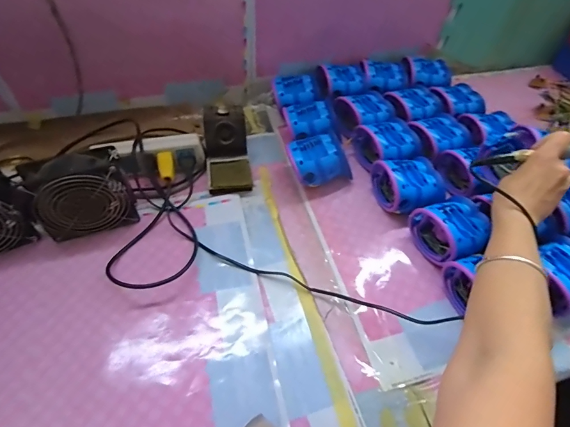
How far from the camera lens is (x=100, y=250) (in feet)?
1.660

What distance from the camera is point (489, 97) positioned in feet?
2.666

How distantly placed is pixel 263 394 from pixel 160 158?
14.82 inches

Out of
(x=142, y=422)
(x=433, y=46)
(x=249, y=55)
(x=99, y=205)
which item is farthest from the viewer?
(x=433, y=46)

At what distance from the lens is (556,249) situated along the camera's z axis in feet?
1.558

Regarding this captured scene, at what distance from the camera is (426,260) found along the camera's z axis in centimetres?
50.1

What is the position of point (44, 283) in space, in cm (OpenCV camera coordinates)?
(-31.4, 9.2, 47.3)

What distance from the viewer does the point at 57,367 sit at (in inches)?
16.14

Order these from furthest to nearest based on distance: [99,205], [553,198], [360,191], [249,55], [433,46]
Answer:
1. [433,46]
2. [249,55]
3. [360,191]
4. [99,205]
5. [553,198]

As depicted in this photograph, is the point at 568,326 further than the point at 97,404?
Yes

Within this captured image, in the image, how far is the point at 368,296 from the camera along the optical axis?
488 mm

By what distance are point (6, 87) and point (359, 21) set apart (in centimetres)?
69.4

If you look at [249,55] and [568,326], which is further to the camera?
[249,55]

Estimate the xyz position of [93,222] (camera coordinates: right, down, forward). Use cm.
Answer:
(-26.8, 1.3, 50.7)

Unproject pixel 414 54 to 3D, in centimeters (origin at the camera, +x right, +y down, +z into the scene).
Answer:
(27.2, -33.3, 77.7)

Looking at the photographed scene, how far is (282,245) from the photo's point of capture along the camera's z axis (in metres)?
0.529

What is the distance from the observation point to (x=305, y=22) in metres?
0.667

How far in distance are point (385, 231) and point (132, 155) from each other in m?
0.404

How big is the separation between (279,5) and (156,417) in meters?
0.635

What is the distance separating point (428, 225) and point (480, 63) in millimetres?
515

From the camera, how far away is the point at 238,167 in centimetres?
60.3

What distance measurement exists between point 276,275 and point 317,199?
15.4cm

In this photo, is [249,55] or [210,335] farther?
[249,55]
